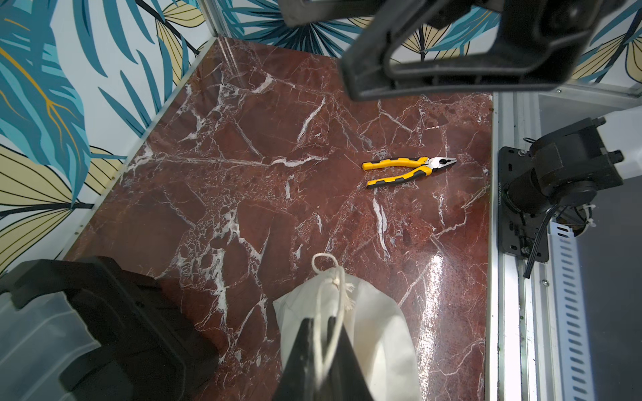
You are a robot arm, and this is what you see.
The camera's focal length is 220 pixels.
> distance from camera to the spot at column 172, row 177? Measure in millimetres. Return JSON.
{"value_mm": 454}
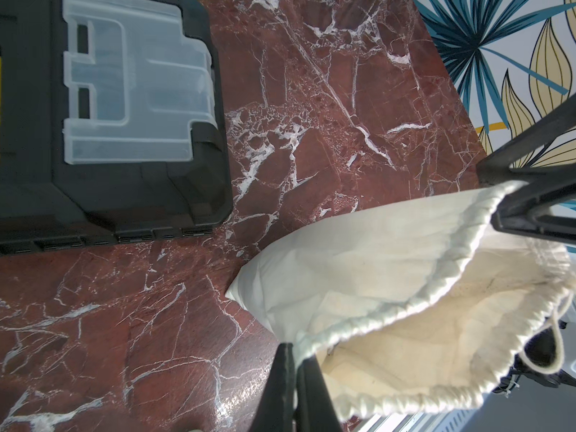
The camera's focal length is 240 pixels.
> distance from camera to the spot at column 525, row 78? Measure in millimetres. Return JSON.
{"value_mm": 506}
